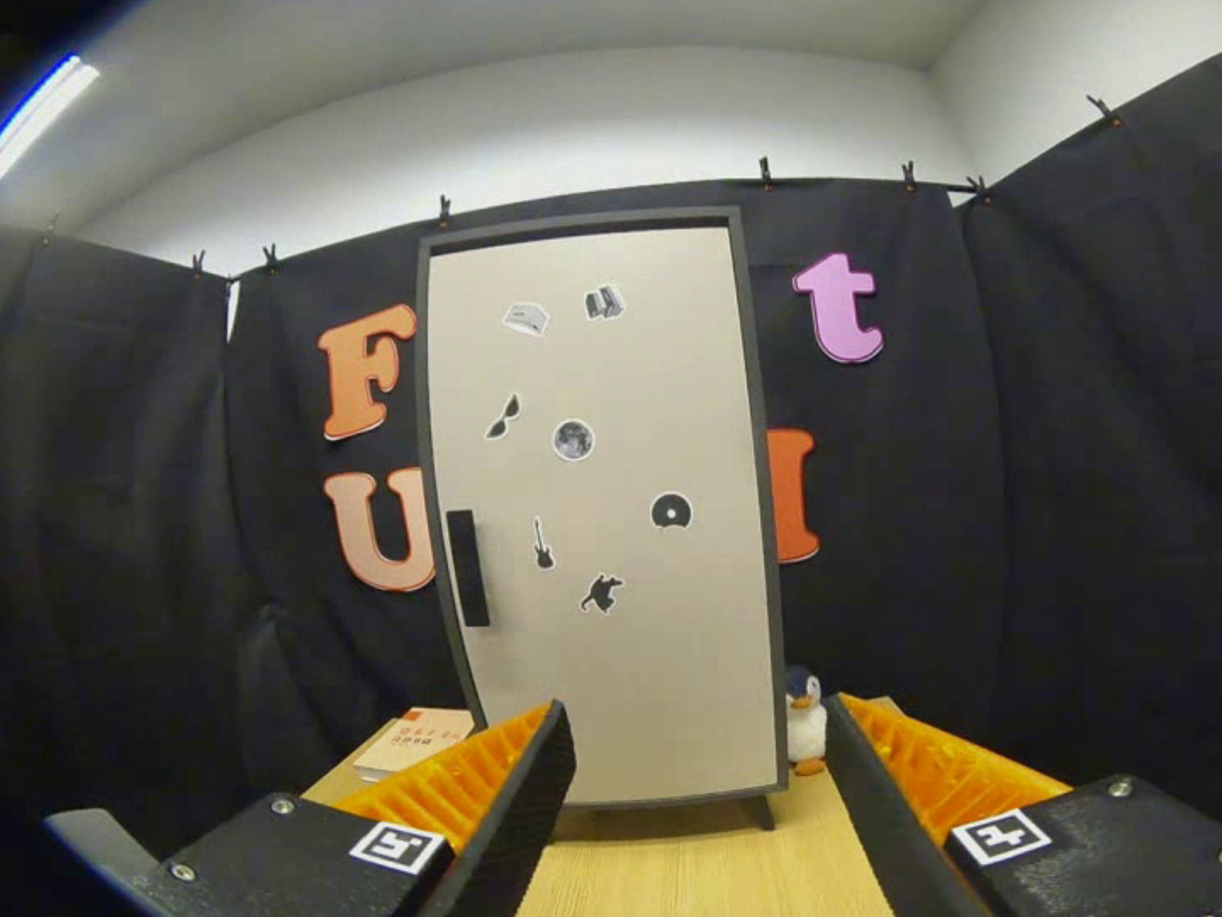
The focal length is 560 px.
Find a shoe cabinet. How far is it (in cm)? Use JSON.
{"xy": [601, 506], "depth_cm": 48.6}
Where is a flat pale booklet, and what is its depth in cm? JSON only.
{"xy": [414, 741], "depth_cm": 73.1}
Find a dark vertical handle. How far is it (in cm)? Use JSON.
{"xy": [467, 568], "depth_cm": 46.9}
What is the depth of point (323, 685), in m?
1.040
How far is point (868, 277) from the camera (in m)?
1.114
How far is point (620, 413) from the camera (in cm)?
48.3
